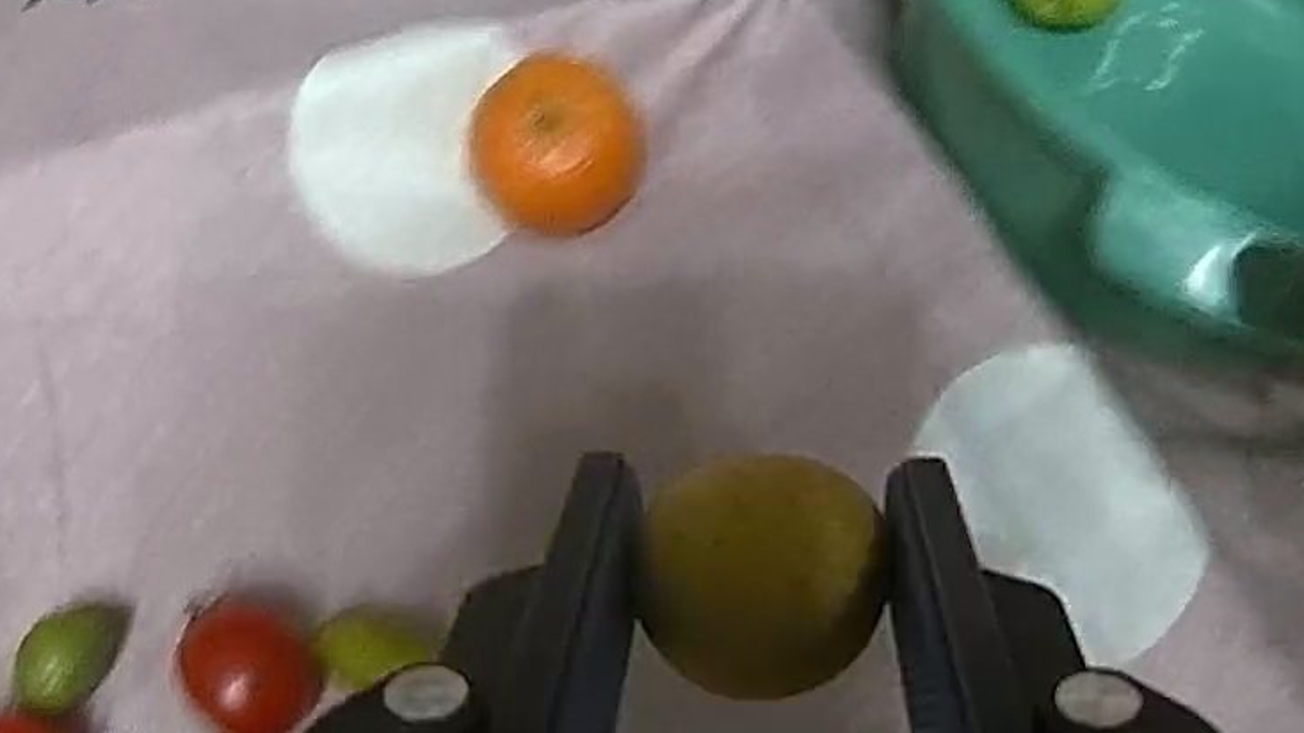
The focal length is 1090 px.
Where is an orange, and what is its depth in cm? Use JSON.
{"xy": [557, 168], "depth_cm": 25.7}
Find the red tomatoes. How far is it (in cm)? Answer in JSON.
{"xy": [246, 669], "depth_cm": 18.2}
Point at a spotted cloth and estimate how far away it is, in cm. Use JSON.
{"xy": [237, 301], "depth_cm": 25.0}
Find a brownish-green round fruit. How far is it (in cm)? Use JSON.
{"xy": [762, 577], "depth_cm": 10.5}
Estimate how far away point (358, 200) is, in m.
0.268
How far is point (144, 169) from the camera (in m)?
0.245
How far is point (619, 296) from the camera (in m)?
0.266
